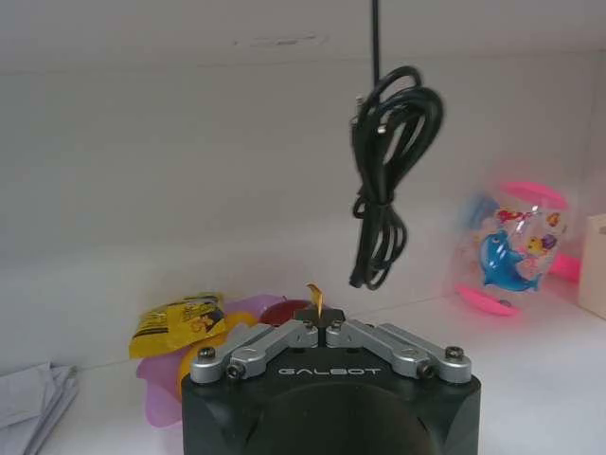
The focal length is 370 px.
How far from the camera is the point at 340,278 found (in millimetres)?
500

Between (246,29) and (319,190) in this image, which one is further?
(319,190)

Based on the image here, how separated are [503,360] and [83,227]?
0.48 m

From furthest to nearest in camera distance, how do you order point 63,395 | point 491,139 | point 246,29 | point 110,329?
point 491,139 → point 110,329 → point 63,395 → point 246,29

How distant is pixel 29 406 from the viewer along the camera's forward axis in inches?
14.17

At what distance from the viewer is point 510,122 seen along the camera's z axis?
0.50 meters

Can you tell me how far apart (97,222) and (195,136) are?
0.14m

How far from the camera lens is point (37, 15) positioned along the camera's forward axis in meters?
0.19

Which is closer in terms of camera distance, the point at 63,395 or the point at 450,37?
the point at 450,37

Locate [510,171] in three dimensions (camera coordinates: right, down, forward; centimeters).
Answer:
(30.3, -8.6, 52.5)

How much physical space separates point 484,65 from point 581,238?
1.026 feet

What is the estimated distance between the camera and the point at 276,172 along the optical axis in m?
0.44

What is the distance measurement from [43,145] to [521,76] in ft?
1.89

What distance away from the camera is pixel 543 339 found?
0.43 meters

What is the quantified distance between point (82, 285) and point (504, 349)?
0.48 m

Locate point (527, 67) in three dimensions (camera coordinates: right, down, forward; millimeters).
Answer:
(303, -216, 485)

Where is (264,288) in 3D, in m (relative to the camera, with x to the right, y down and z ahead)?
(-0.043, 0.074, 0.475)

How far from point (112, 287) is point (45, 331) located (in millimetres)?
89

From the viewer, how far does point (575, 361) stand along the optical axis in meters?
0.40

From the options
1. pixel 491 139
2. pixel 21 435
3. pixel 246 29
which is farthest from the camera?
pixel 491 139

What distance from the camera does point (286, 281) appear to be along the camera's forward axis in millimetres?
480

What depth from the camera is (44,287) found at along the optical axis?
407 millimetres

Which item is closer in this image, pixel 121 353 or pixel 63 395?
pixel 63 395
